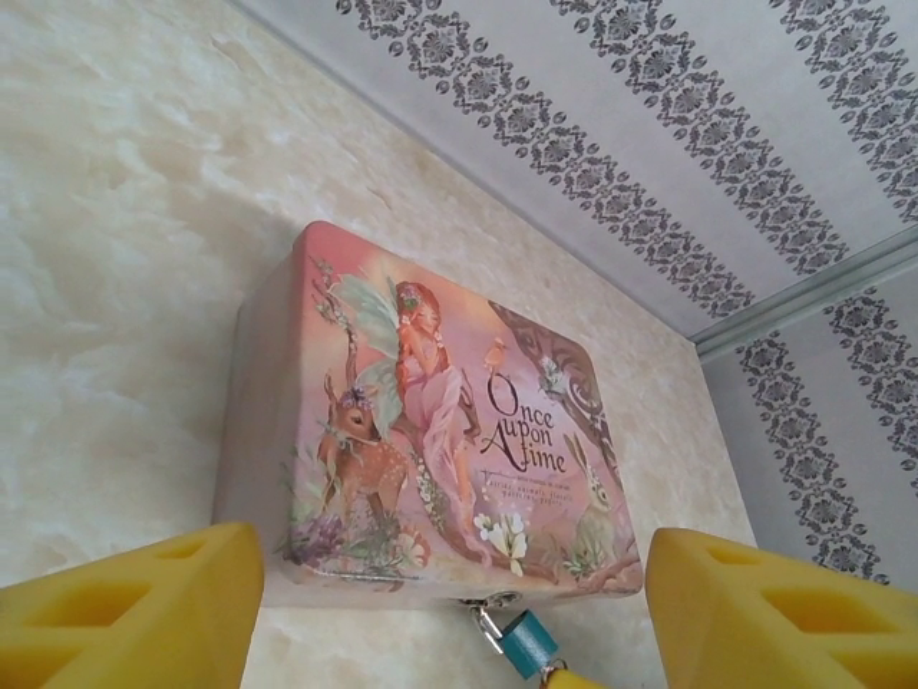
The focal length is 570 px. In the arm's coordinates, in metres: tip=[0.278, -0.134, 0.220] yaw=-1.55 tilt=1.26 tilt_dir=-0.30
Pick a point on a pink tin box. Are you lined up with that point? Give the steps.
Pink tin box: at (419, 458)
Spot straight below the gripper: (73, 685)
Error right in the image ≈ 0.090 m
Error up in the image ≈ 0.095 m
Image right, in the arm's axes = (cos(yaw), sin(yaw)) = (cos(-1.55), sin(-1.55)) = (0.021, -1.000)
Image up, in the arm's axes = (-sin(yaw), cos(yaw)) = (1.000, 0.021)
Move = error right · image right + error up · image up = 0.090 · (0.021, -1.000) + 0.095 · (1.000, 0.021) = (0.097, -0.088) m
Goal = tip + move = (0.278, -0.134) + (0.097, -0.088) = (0.375, -0.222) m
Distance to move = √(0.097² + (-0.088)²) = 0.131 m
Lined up (within 0.02 m)? 0.131 ≥ 0.02, so no
